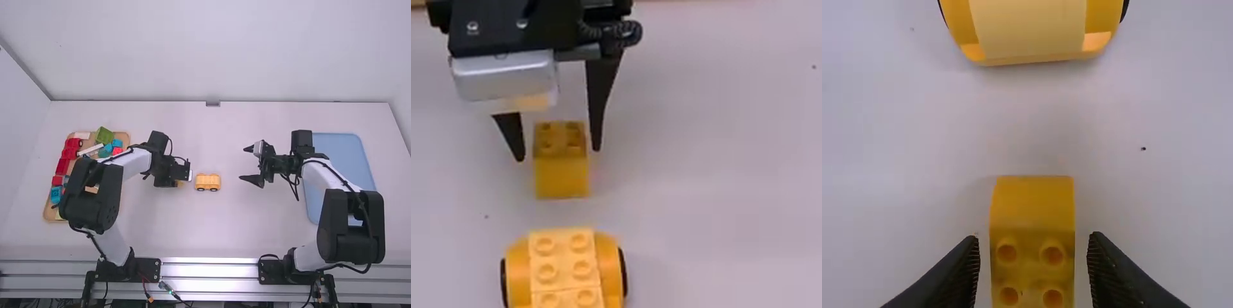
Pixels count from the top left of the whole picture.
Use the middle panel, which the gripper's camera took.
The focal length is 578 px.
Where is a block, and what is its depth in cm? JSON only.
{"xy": [563, 160], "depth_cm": 33.9}
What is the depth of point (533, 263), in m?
0.266
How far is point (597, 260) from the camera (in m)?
0.270
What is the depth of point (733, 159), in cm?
38.1
